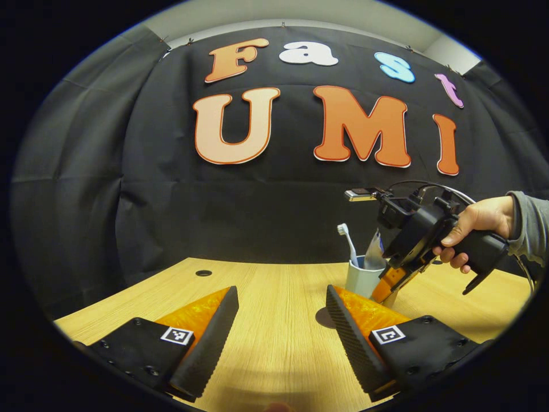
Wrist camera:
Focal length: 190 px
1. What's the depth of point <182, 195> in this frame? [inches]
~25.6 inches.
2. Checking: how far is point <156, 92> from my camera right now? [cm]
~50.6 centimetres.
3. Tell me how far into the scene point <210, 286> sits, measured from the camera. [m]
~0.471 metres.
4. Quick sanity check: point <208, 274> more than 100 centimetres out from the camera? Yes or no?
No.
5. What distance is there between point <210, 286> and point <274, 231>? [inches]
~12.1 inches.
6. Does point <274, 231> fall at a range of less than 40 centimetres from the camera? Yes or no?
No.
